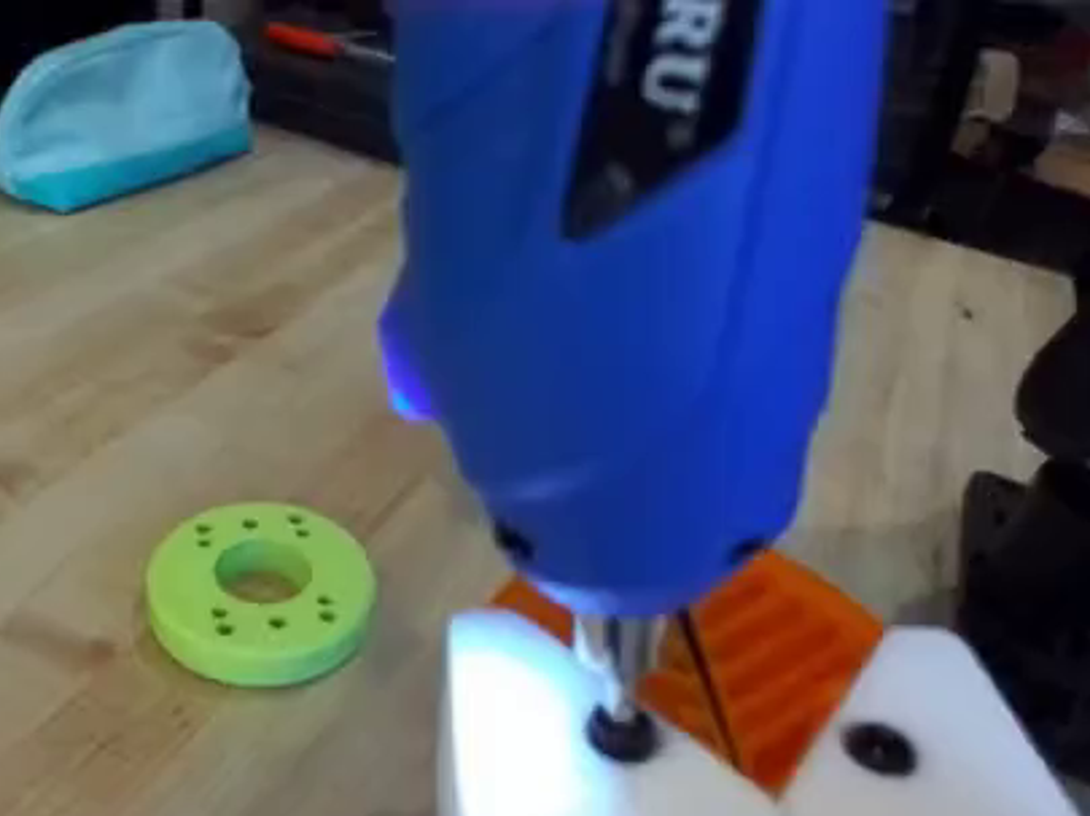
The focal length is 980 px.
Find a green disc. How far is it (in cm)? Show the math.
Pixel: (262, 588)
Edge pixels: (146, 595), (375, 595)
Apparent size = 375 − 146 = 229 px
Physical size ≈ 8.7 cm
Distance from the camera = focal length × physical size / apparent size = 980 × 8.7 / 229 = 37.2 cm
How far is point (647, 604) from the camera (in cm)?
9.6
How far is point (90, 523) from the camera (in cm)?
42.2
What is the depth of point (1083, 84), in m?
1.51
